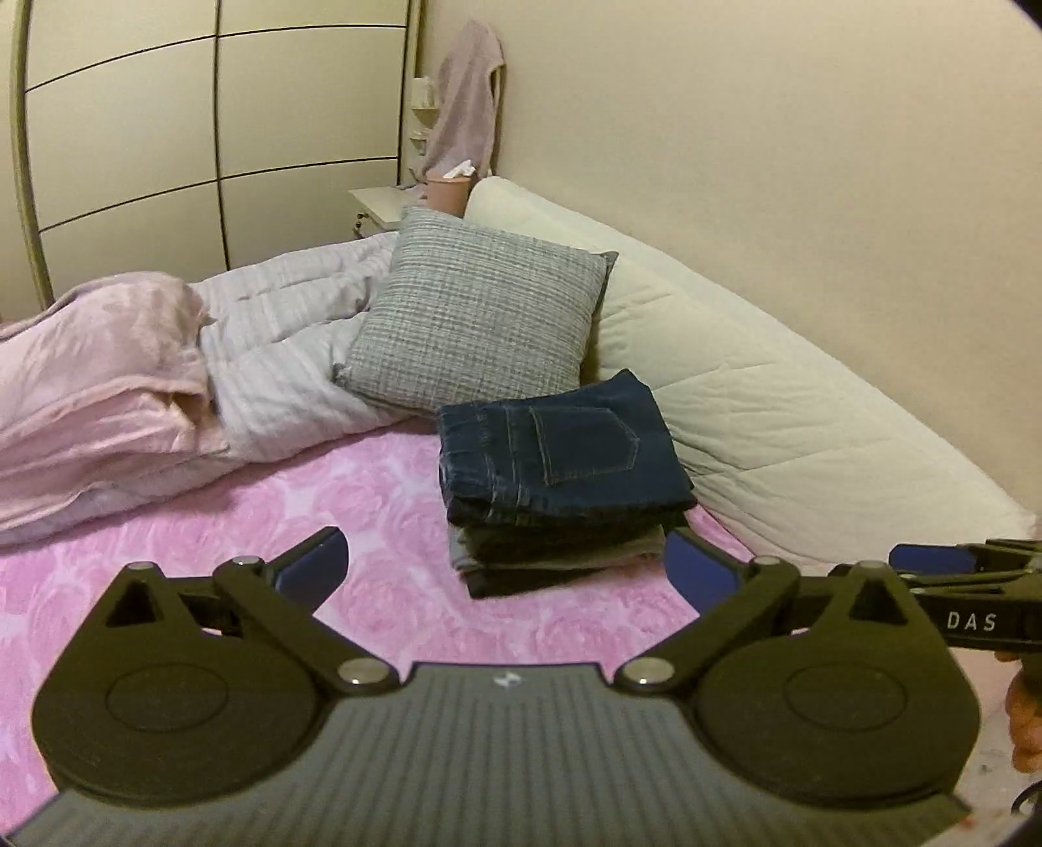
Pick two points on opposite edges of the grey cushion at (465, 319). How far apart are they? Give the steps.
Actual span ≈ 37.4 cm
Opposite edges: (374, 298), (586, 348)
Span in pixels = √((586 − 374)² + (348 − 298)²) = 218 px
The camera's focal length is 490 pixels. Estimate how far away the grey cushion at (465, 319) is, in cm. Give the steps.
Depth = focal length × actual span ÷ span in pixels = 490 × 37.4 ÷ 218 = 84.1 cm
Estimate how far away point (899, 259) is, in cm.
48.3
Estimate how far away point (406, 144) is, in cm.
181.0
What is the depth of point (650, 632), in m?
0.573
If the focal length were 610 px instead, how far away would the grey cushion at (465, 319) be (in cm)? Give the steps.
Depth = focal length × actual span ÷ span in pixels = 610 × 37.4 ÷ 218 = 104.7 cm
